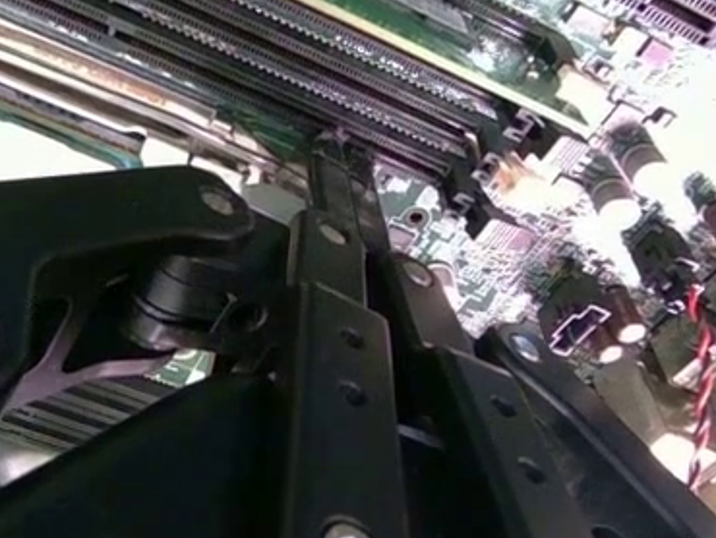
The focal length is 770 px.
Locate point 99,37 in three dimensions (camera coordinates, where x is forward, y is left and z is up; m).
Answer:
(0.135, 0.048, 0.043)

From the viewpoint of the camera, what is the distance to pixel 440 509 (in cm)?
8.7

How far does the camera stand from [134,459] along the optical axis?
0.238 feet

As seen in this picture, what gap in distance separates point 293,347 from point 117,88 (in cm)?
7.9

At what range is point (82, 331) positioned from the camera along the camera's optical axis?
10.1cm

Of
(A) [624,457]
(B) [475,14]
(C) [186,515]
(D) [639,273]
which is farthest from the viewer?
(D) [639,273]

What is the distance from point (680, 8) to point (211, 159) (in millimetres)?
88

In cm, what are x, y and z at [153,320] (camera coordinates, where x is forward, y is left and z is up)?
(10.6, 2.9, -0.7)

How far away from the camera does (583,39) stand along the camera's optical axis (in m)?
0.143

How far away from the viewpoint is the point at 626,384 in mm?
189

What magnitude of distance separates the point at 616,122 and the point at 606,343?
0.168 ft

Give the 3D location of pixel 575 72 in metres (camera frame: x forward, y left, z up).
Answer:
(0.126, -0.035, 0.032)

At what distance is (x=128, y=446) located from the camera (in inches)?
2.90

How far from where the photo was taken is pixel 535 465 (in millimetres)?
90

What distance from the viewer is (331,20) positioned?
0.129 m

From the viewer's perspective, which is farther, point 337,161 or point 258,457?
point 337,161

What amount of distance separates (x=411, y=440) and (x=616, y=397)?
111 mm

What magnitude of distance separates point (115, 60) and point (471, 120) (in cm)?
6.8

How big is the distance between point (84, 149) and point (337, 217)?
5.6 centimetres

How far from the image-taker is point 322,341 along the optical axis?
0.091m

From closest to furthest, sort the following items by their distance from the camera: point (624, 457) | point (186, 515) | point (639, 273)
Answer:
point (186, 515), point (624, 457), point (639, 273)

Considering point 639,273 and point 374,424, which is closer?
point 374,424

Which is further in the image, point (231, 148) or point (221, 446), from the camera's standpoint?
point (231, 148)
